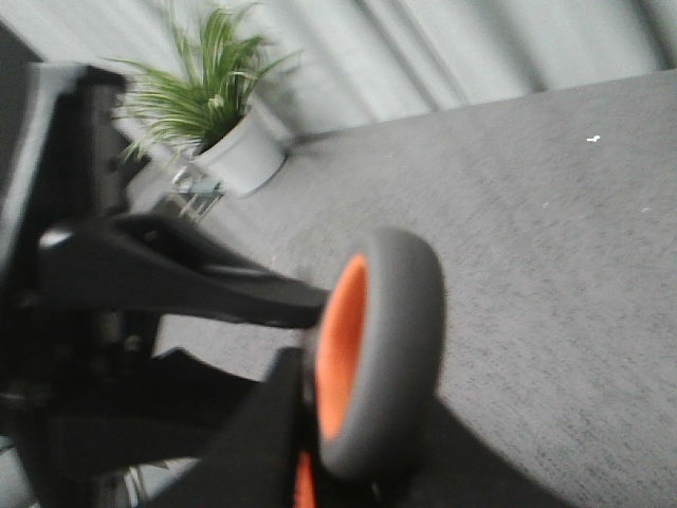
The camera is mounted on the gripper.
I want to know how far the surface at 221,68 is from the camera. About 0.916 metres
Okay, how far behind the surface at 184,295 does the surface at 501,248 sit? About 0.342 metres
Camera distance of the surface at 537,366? About 0.384 metres
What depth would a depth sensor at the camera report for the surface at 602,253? About 0.420 metres
